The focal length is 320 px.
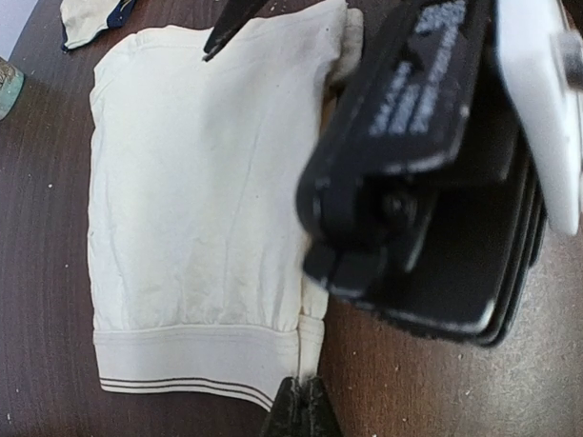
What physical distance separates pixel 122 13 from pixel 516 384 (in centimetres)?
40.3

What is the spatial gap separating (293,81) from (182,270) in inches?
4.29

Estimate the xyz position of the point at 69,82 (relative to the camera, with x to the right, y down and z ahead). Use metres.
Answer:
(-0.224, -0.138, 0.251)

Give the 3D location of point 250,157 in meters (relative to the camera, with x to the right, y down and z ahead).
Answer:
(-0.020, -0.029, 0.152)

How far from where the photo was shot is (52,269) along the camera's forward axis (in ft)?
0.66

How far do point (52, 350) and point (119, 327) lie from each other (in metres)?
0.11

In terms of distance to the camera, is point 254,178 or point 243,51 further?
point 243,51

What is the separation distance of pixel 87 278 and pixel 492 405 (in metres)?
0.25

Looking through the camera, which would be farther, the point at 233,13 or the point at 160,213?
the point at 160,213

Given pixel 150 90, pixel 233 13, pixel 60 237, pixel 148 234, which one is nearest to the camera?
pixel 233 13

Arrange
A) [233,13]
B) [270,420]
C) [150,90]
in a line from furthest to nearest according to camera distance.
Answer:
1. [150,90]
2. [233,13]
3. [270,420]

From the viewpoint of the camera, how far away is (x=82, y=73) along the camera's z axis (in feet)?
0.80

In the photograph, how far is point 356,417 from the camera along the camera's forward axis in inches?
4.87

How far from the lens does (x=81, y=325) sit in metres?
0.18

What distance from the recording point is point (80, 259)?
19.2 cm

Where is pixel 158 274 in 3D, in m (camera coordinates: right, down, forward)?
(-0.068, 0.028, 0.152)

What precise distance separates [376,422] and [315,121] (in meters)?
0.14

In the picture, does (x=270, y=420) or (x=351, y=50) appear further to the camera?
(x=351, y=50)

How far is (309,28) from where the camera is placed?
16.0 centimetres

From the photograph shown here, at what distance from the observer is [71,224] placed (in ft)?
0.66

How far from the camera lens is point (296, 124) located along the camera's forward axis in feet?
0.47

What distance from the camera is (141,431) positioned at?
6.01 inches
